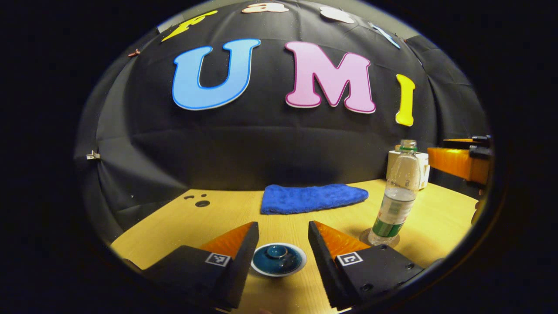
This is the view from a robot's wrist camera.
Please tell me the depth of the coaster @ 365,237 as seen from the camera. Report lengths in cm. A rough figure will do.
About 20 cm.
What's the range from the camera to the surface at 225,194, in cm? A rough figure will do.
About 52 cm.
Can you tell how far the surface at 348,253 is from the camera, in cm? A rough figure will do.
About 7 cm.
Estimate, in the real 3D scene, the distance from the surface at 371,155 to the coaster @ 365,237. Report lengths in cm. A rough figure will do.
About 42 cm.
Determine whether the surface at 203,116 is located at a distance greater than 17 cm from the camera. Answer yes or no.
Yes.
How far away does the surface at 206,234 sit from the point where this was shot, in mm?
About 250 mm.
